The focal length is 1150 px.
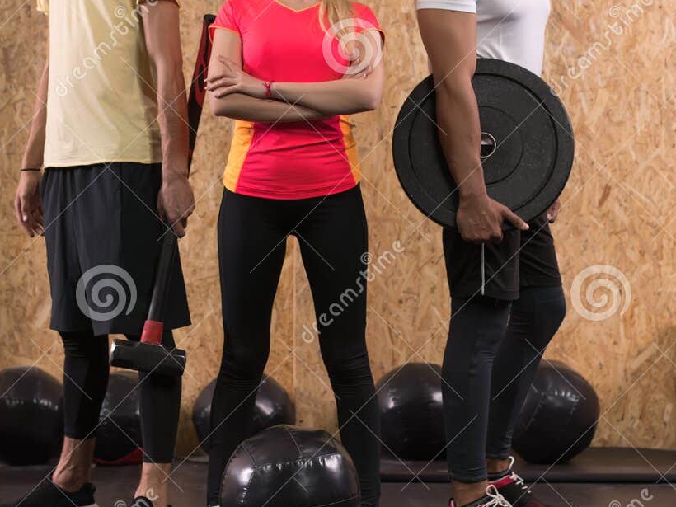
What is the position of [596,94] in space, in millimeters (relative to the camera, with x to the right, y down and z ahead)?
(833, -517, 3808)

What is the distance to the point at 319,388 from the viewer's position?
367 centimetres

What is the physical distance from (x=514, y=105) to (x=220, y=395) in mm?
896

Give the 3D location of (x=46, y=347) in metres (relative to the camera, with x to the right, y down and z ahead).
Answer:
(-0.98, 0.32, 3.82)

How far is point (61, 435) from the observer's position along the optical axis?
3.49m

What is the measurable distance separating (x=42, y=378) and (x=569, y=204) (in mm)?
1764

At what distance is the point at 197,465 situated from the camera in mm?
3597

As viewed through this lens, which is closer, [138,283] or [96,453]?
[138,283]

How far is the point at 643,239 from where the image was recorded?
151 inches

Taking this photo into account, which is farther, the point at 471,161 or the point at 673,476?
the point at 673,476

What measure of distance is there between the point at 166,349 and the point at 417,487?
1.14 meters

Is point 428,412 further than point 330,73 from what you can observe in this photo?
Yes

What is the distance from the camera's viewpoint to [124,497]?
10.2 feet

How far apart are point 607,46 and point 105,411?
1.98 metres

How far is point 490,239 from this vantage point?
2.49 m

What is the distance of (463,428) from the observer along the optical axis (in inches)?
101

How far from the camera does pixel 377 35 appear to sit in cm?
242

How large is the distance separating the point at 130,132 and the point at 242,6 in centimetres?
38

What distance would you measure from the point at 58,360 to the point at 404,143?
5.78 ft

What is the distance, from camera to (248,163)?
236 centimetres

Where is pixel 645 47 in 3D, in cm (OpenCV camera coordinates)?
(99, -67, 381)
